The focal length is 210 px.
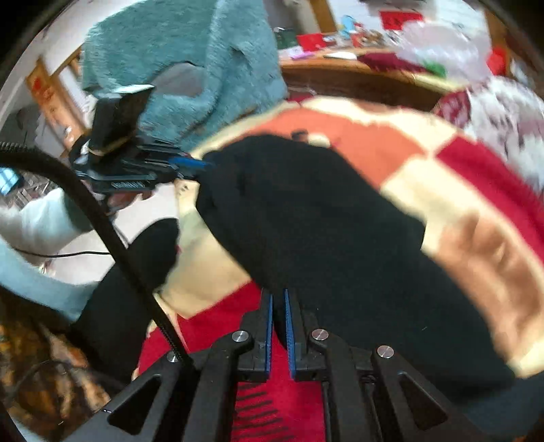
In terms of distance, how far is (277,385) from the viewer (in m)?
0.135

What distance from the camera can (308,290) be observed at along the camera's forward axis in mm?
151

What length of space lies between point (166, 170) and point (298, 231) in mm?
134

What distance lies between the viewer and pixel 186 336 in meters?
0.179

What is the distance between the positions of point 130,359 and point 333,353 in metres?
0.261

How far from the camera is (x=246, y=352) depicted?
72 mm

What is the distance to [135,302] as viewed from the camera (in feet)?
0.739

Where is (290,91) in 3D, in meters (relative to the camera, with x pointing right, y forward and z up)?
(0.107, 1.077, 0.945)

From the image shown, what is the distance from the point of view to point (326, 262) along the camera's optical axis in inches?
6.25

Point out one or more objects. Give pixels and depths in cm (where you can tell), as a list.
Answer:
- wooden ledge [357,78]: 60.4 cm
- black cable [101,221]
- teal fluffy cloth [175,42]
- pants [323,221]: 18.0 cm

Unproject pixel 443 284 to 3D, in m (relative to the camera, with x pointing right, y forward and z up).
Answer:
(0.131, 0.120, -0.034)

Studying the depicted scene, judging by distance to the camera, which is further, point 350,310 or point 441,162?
point 441,162

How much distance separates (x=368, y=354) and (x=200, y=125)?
0.467m

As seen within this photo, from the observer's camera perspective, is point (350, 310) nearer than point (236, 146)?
Yes

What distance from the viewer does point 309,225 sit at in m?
0.180

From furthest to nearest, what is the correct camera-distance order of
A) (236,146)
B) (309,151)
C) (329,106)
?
(329,106) → (236,146) → (309,151)

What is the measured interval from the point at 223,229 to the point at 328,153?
0.492ft

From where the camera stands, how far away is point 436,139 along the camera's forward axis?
0.203 m
